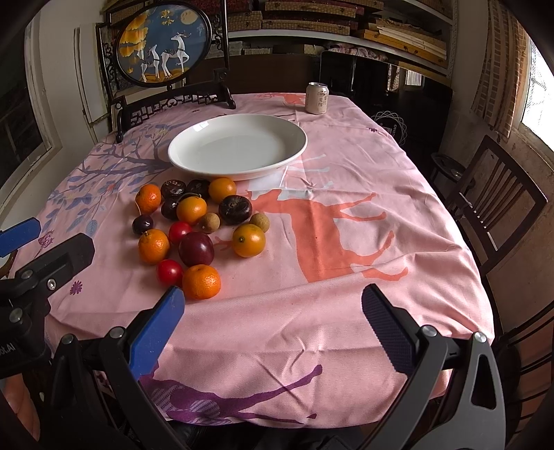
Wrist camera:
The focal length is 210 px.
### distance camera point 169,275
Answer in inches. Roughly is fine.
I'd estimate 7 in.

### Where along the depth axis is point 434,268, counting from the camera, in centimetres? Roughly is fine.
It's roughly 20 cm from the lens.

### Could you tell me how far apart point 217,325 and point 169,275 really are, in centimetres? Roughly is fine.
Roughly 7 cm in a straight line.

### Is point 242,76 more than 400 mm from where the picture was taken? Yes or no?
yes

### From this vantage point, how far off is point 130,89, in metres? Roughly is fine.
The camera is 1.01 m from point 130,89.

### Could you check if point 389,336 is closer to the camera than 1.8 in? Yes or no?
no

